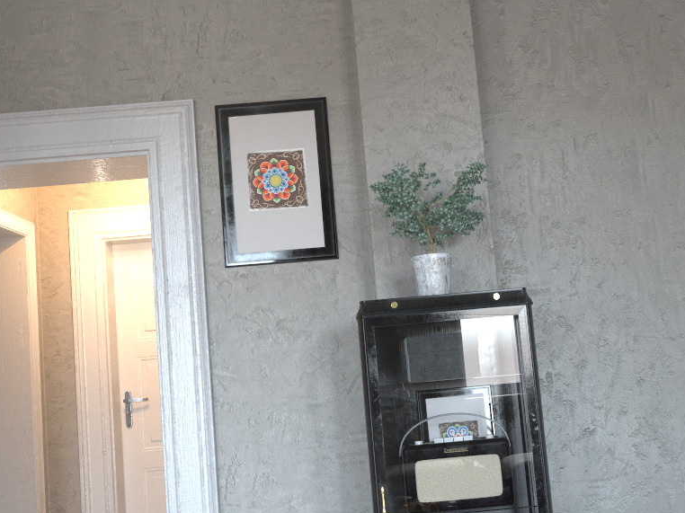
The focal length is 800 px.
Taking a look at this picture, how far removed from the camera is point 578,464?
3.08 metres

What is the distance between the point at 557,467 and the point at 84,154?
229 cm

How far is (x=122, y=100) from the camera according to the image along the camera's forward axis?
336 cm

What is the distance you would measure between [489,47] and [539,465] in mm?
1762

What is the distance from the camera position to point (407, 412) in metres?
2.53

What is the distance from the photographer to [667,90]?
3282 mm

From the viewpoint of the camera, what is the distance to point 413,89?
10.2 ft

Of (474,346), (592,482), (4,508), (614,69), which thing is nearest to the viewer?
(474,346)

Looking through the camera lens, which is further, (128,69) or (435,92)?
(128,69)

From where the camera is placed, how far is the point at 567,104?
3.29 metres

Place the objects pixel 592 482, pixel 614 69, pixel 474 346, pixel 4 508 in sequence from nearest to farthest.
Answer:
pixel 474 346
pixel 592 482
pixel 614 69
pixel 4 508

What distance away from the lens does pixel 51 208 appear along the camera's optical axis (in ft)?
17.0

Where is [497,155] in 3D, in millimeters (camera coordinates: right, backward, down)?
(640, -3269, -415)

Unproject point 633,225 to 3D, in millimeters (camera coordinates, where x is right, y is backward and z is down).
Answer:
(1190, -3206, -126)

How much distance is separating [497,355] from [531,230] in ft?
2.77

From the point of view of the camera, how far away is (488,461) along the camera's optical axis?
2497mm

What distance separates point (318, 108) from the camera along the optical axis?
3318 mm

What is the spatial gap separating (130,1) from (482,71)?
1.50 m

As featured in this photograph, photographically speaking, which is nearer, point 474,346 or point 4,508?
point 474,346

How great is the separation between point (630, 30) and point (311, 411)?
206 cm

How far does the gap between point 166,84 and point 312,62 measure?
61cm

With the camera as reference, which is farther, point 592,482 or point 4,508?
point 4,508

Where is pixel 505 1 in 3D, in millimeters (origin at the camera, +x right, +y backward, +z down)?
(688, -3362, -1074)
